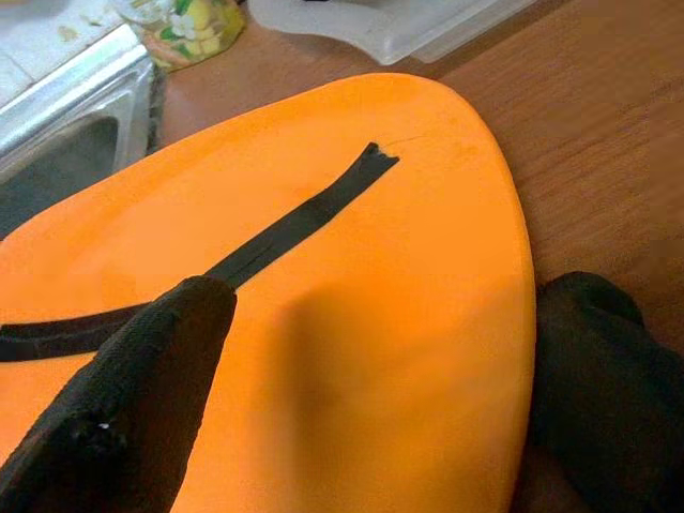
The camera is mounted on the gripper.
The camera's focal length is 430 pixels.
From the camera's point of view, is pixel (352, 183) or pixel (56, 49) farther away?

pixel (56, 49)

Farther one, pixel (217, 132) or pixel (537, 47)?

pixel (217, 132)

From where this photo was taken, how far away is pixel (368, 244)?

roughly 12.7 centimeters

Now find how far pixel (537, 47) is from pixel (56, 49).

roughly 46.7 centimeters

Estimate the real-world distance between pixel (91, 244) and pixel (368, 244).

roughly 14.9 centimeters

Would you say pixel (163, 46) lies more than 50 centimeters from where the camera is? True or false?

false

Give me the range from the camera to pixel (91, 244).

roughly 20.4 centimeters

